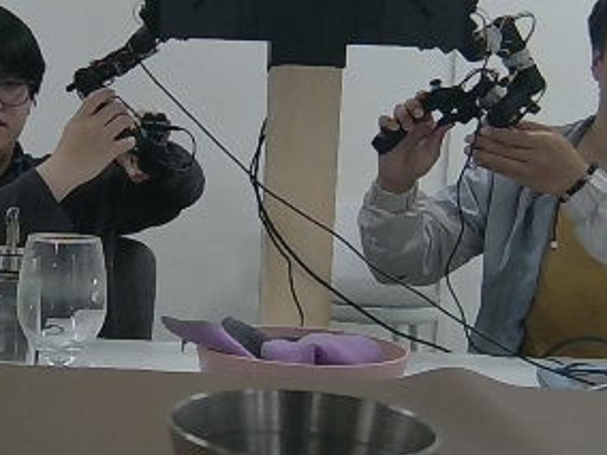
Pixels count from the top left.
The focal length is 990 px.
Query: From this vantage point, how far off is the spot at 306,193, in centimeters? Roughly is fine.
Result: Estimated at 134 centimeters.
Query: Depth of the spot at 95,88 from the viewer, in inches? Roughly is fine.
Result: Roughly 53 inches from the viewpoint.
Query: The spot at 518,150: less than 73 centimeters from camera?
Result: no
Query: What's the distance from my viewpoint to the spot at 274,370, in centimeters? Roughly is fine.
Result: That's 84 centimeters.
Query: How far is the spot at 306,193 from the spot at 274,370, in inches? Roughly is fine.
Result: 21 inches or so.
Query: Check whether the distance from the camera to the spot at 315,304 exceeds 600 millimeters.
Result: yes
